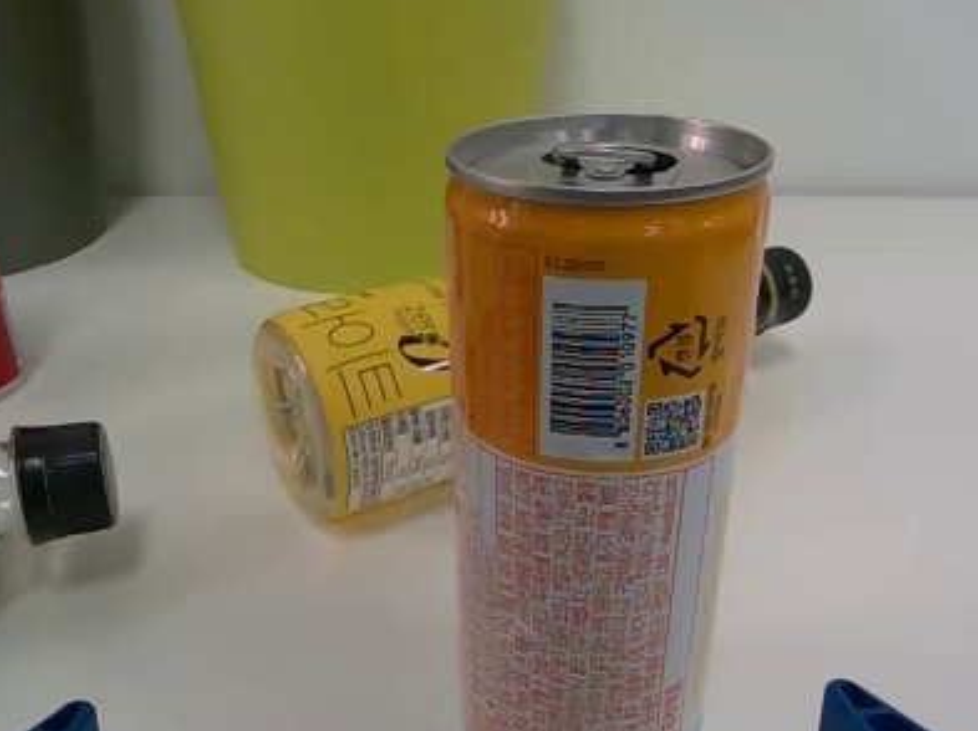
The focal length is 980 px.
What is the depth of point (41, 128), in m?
0.491
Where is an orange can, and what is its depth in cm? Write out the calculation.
Pixel: (596, 461)
Endpoints: (456, 467), (730, 467)
Span in the image = 730 - 456 = 274 px
Real span ~ 4.8 cm
Distance from the camera = focal length * real span / span in the image = 980 * 4.8 / 274 = 17.2 cm
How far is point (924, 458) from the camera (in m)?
0.329
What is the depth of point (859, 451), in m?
0.334
